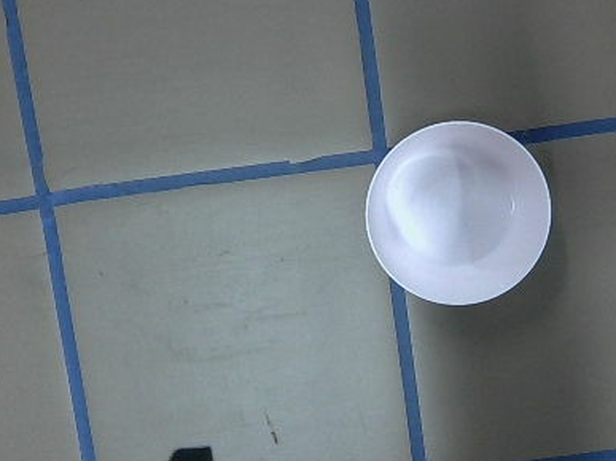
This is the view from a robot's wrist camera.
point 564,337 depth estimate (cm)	51.5
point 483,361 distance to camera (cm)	52.4
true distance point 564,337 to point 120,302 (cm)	31.8
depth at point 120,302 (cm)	54.5
